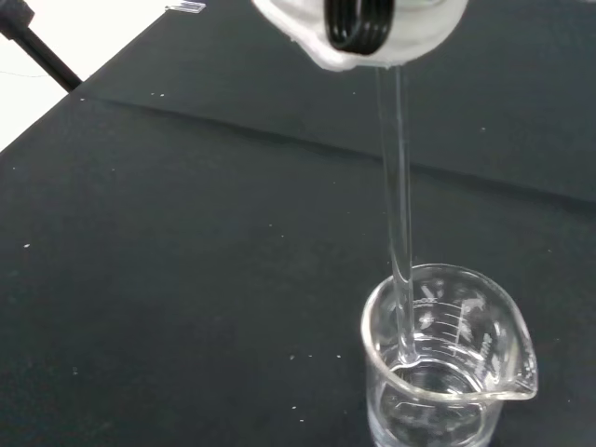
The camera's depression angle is 48°.
